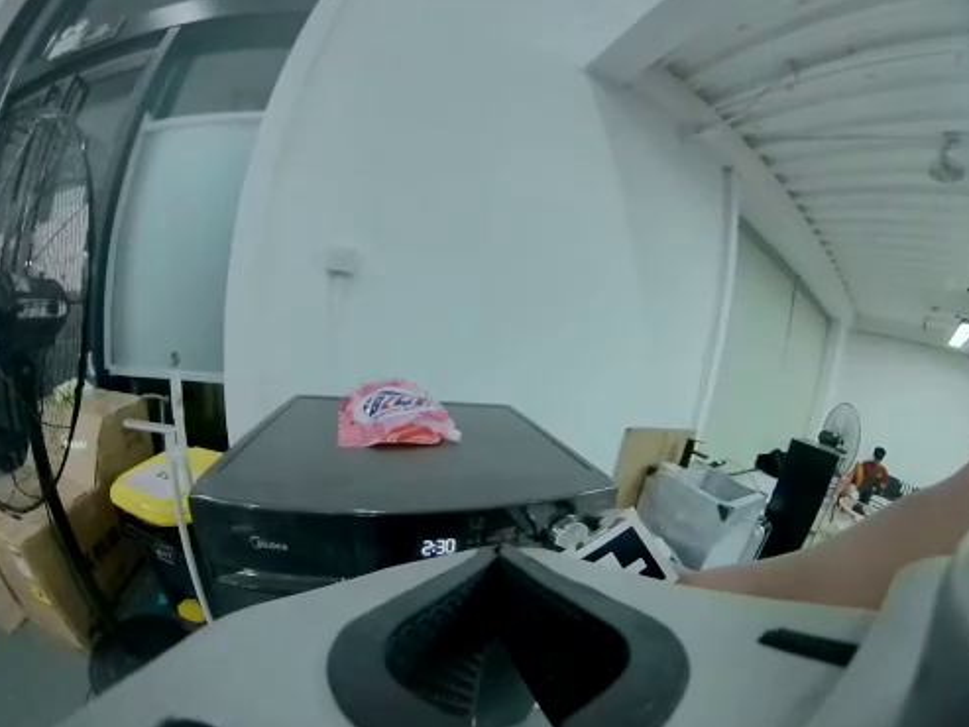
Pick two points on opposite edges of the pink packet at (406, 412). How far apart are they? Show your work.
Physical size ≈ 21.9 cm
Opposite edges: (338, 415), (446, 411)
Size in pixels = √((446 − 338)² + (415 − 411)²) = 108 px
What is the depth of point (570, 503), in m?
0.418
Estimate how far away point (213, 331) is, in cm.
104.3
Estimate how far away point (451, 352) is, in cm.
109.7
